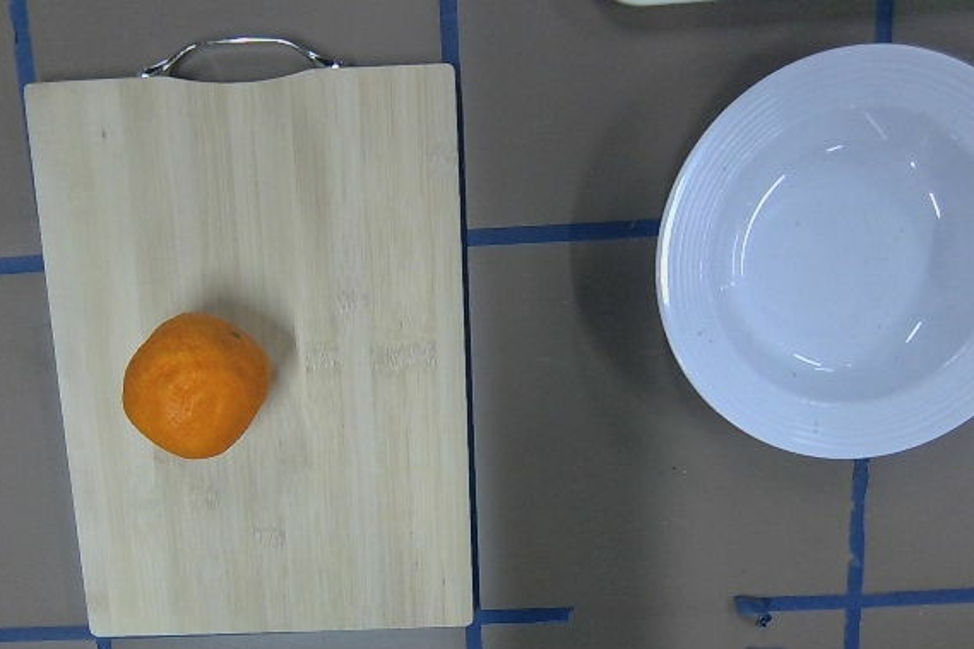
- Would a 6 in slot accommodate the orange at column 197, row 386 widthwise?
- Yes.
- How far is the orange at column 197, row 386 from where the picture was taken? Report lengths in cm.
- 40.9 cm, roughly.
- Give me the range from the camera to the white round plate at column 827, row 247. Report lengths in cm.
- 45.7 cm, roughly.
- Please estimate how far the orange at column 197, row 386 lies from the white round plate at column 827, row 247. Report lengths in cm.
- About 36.2 cm, straight-line.
